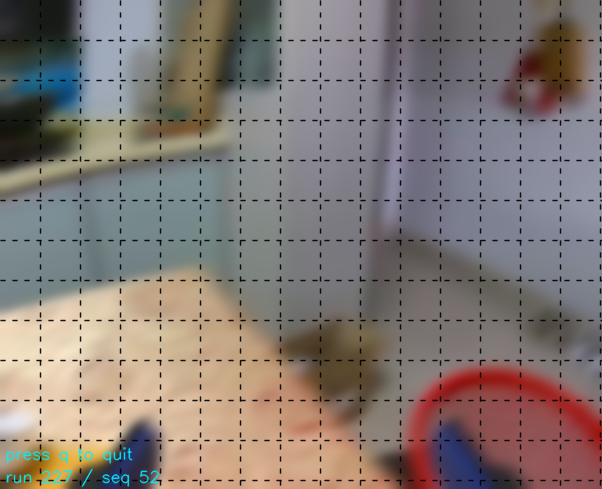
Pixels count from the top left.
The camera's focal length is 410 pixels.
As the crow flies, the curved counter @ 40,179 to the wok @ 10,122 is 0.8 ft.
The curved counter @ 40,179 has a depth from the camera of 2.7 ft.
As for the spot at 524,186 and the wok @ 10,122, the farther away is the spot at 524,186.
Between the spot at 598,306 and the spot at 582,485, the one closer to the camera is the spot at 582,485.
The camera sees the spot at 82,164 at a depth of 2.9 ft.
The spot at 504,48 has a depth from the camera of 5.5 ft.
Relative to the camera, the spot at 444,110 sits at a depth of 6.8 ft.
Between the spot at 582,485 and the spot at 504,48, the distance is 6.6 ft.
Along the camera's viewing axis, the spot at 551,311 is 5.7 ft out.
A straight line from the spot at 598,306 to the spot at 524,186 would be 2.2 ft long.
